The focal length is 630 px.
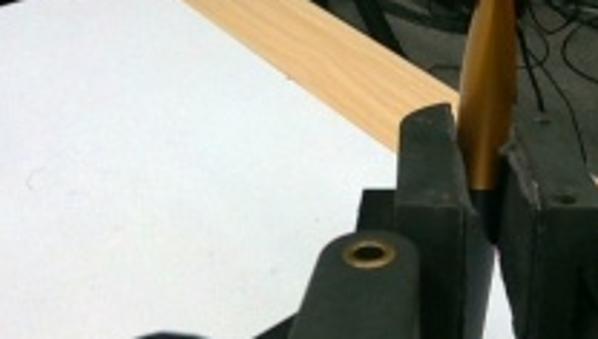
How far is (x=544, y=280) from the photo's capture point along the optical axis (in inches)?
2.82

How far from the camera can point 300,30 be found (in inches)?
20.67

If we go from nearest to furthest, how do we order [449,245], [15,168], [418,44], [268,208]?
[449,245] → [268,208] → [15,168] → [418,44]

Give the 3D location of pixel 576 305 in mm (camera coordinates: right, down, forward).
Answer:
(33, 17, 72)

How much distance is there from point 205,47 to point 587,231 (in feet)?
1.42

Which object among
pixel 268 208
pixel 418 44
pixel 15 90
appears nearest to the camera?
pixel 268 208

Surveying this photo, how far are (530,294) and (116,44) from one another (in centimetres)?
44.6

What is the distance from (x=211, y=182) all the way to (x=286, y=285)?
3.37 inches

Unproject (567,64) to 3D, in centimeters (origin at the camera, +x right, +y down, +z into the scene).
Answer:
(71.0, -27.6, 155.0)

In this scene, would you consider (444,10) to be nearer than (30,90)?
No

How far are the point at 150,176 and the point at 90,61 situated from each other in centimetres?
12.5

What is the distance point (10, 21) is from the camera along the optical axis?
0.50m

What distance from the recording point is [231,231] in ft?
1.16

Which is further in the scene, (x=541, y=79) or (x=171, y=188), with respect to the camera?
(x=541, y=79)

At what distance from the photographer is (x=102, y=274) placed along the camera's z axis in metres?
0.34

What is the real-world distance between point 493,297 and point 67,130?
0.27 metres

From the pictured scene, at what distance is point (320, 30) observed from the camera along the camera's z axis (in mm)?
525

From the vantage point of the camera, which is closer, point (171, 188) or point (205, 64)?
point (171, 188)

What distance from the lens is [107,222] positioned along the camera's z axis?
361mm

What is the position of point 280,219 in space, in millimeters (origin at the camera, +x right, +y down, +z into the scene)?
(-9, 28, 359)

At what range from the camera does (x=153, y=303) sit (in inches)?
12.79

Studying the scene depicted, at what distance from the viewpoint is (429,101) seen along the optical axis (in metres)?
0.46

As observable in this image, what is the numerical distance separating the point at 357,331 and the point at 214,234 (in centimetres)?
30.1
